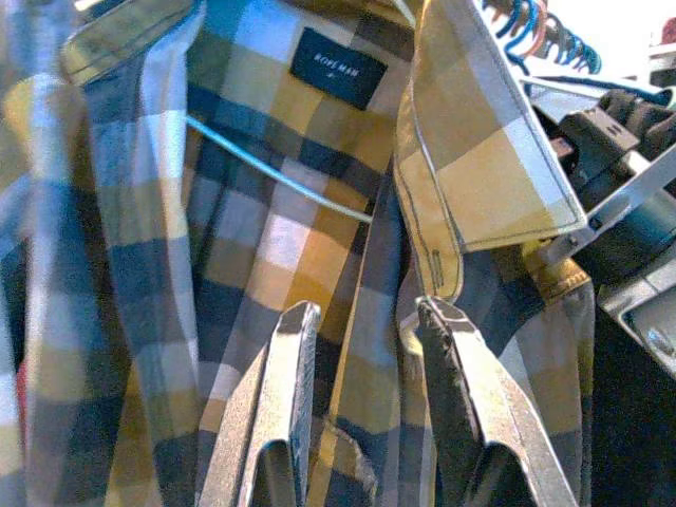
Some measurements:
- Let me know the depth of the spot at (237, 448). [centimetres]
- I'd say 6.9cm.
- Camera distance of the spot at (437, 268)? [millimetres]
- 189mm.
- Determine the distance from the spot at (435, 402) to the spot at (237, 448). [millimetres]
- Best guess: 44mm.
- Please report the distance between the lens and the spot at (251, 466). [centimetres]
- It's 6.6cm away.
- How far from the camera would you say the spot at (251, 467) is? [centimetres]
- Close to 6.7cm.
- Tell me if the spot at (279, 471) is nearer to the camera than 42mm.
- nope
